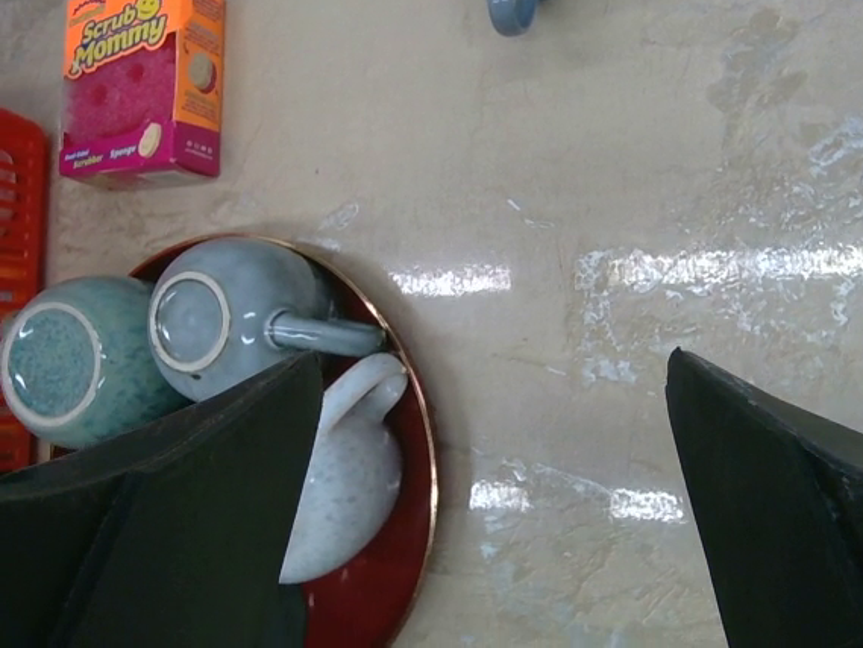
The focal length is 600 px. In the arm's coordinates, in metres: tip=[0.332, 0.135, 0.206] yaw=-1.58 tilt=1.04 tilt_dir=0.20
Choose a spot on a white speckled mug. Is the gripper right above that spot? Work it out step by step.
White speckled mug: pixel (349, 495)
Going straight down, the gripper lands at: (611, 366)
Offset right in the image ≈ -0.117 m
Offset up in the image ≈ -0.063 m
Image right, in the arm's axes = (cos(yaw), sin(yaw)) = (cos(-1.58), sin(-1.58)) = (-0.009, -1.000)
Image up, in the arm's axes = (-sin(yaw), cos(yaw)) = (1.000, -0.009)
Move = offset right · image right + offset up · image up = -0.117 · (-0.009, -1.000) + (-0.063) · (1.000, -0.009) = (-0.062, 0.118) m
New position = tip + move = (0.332, 0.135) + (-0.062, 0.118) = (0.270, 0.253) m
Length of the move = √((-0.062)² + 0.118²) = 0.133 m
Lined up (within 0.02 m)? 0.133 ≥ 0.02, so no
